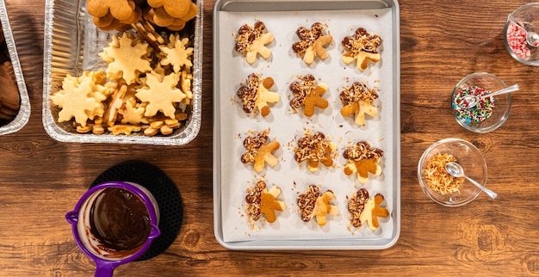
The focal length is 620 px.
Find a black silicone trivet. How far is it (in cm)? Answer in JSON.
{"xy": [159, 194], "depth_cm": 107.3}
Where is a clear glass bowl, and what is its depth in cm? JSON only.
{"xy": [467, 163], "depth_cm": 109.1}
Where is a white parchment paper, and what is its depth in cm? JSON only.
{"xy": [300, 122], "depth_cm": 108.2}
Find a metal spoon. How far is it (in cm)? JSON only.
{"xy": [478, 98], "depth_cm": 107.3}
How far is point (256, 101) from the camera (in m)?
1.066
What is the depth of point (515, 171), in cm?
109.9
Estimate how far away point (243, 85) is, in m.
1.079
